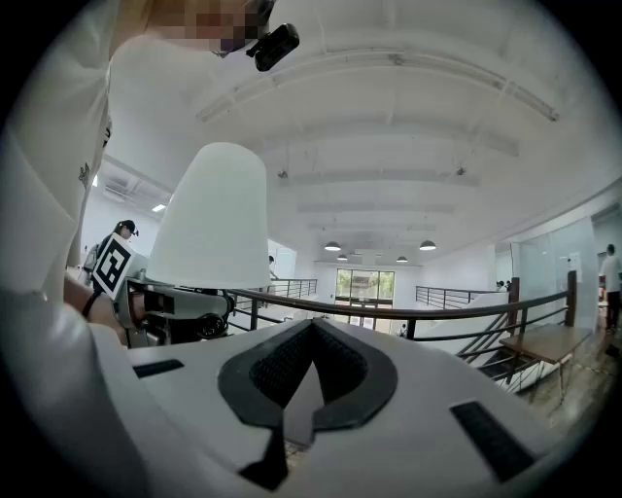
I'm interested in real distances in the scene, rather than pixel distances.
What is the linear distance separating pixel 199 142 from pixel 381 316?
4498mm

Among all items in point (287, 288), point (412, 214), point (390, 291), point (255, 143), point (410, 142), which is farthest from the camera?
point (390, 291)

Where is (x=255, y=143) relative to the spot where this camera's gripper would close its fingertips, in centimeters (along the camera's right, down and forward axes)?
(-121.0, -227.0, 250.8)

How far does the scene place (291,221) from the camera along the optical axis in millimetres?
5697

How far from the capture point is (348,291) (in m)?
7.526

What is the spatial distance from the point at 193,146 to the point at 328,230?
5352 millimetres

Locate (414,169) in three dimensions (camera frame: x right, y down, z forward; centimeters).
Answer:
(246.5, -188.5, 287.3)

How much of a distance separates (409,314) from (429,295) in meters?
6.628

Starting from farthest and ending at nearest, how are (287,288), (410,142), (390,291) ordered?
(390,291), (287,288), (410,142)

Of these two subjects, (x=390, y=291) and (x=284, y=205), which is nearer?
(x=284, y=205)

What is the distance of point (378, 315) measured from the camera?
1055 mm

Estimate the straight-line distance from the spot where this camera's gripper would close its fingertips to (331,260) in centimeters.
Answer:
781.8

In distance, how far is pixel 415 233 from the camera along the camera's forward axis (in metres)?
5.565

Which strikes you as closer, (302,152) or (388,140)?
(388,140)

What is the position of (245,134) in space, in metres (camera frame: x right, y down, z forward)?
(-1.360, -2.297, 2.389)

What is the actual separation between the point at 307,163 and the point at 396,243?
5.733 meters

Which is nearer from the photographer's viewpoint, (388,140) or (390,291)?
(388,140)

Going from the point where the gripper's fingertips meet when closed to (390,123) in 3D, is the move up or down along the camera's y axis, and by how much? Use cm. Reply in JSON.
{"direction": "up", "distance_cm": 221.1}

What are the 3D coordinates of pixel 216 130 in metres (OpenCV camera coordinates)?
(-1.964, -2.389, 2.195)

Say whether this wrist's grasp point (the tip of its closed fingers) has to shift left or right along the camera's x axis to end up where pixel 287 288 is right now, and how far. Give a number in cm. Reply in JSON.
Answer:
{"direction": "left", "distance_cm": 100.9}

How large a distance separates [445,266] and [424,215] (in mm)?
2273

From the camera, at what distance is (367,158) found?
2.844m

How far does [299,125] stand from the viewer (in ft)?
7.306

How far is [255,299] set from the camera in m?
1.407

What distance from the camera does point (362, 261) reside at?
7232 millimetres

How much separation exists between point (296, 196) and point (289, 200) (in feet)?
1.212

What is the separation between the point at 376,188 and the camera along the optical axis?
376.8 centimetres
